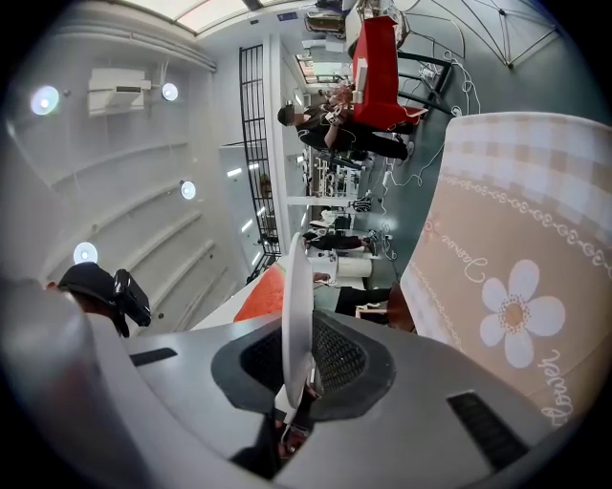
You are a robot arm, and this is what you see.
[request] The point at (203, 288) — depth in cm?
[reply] 503 cm
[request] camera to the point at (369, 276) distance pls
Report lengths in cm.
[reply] 280 cm
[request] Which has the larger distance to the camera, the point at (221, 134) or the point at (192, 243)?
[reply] the point at (192, 243)
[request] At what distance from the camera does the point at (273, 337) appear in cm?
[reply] 7 cm
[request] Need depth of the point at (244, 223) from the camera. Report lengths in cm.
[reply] 592 cm
